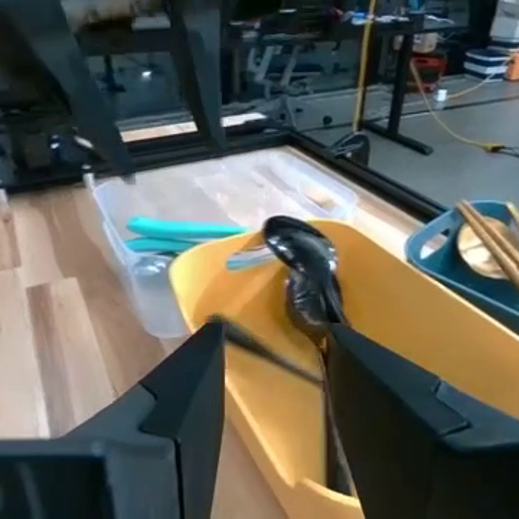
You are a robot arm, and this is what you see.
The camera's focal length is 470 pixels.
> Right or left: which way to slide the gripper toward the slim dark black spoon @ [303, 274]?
Relative to my fingers, the slim dark black spoon @ [303, 274] is on my right.
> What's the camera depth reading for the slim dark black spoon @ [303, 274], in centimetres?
The scene depth at the slim dark black spoon @ [303, 274] is 32.7 centimeters.
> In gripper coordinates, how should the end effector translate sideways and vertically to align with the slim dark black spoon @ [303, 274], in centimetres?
In the tool frame, pointing the fingers straight at the slim dark black spoon @ [303, 274] calls for a shift of 3.5 centimeters right and 7.0 centimeters down.
